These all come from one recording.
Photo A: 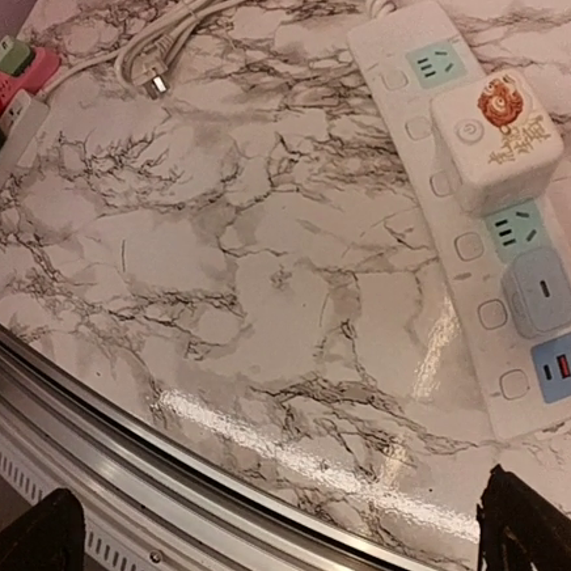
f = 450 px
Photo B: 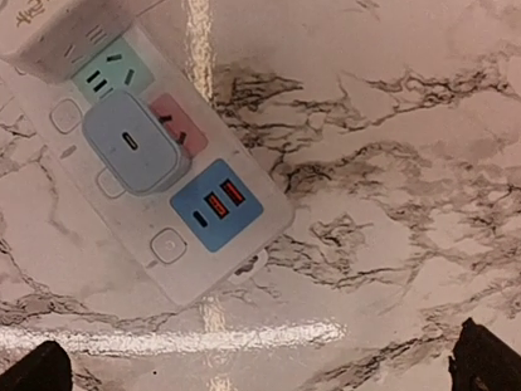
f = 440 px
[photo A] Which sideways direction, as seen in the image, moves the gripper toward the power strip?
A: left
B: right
B
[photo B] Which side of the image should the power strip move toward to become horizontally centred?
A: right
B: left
A
